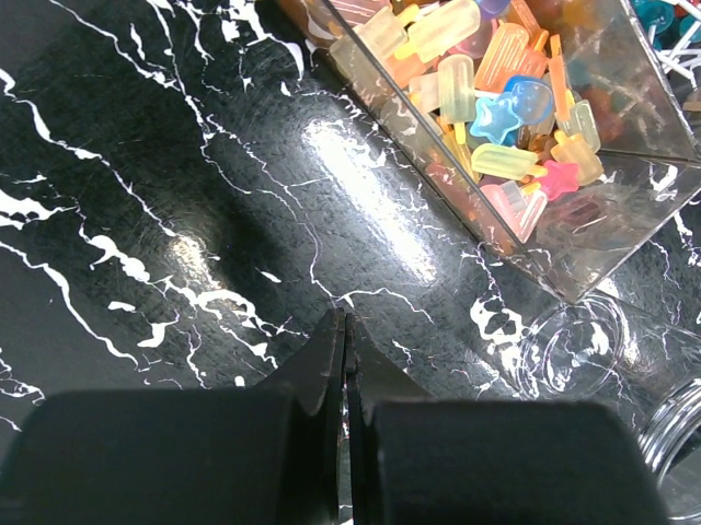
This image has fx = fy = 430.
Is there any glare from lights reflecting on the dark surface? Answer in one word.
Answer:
Yes
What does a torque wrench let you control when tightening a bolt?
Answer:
How much torque is applied
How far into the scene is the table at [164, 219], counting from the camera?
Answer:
188 millimetres
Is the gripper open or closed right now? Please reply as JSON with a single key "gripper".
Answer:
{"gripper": "closed"}
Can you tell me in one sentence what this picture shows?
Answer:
A dark gripper points at a black, white-veined marble-look surface, with a clear container of colourful popsicle- and star-shaped pieces at the top right and a clear jar lying at the lower right.
